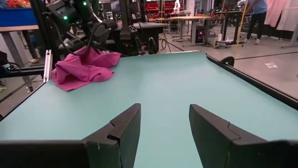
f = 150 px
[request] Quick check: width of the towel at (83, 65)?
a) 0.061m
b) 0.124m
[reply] b) 0.124m
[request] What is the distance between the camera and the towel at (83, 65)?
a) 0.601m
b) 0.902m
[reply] a) 0.601m
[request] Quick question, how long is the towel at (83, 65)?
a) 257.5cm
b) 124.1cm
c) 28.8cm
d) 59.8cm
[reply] c) 28.8cm
